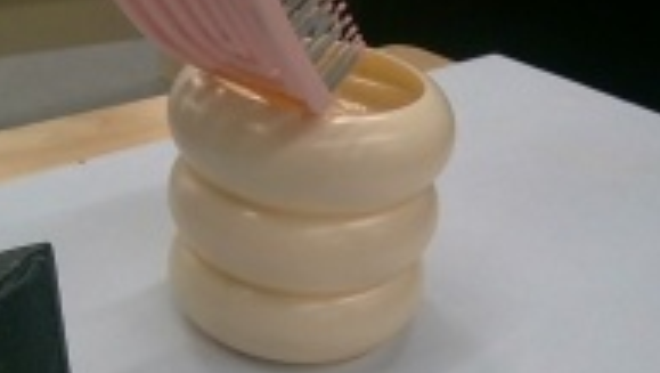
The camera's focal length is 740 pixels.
Operator: please estimate depth for pixel column 32, row 135
(A) 471mm (B) 852mm (C) 144mm (D) 261mm
Robot: (A) 471mm
Operator: How far does the camera sit from pixel column 25, row 261?
(A) 388mm (B) 86mm (C) 183mm (D) 40mm
Robot: (B) 86mm
Operator: the depth at pixel column 514, row 309?
(A) 324mm (B) 215mm (C) 488mm
Robot: (A) 324mm
Operator: camera to pixel column 603, row 200 distance pls
(A) 224mm (B) 428mm (C) 117mm
Robot: (B) 428mm
Operator: From where this photo was taken, how far away is pixel column 333, row 354?
(A) 483mm (B) 272mm
Robot: (B) 272mm
Operator: What's the distance to pixel column 200, row 364 from the camera position?
(A) 125mm (B) 273mm
Robot: (B) 273mm
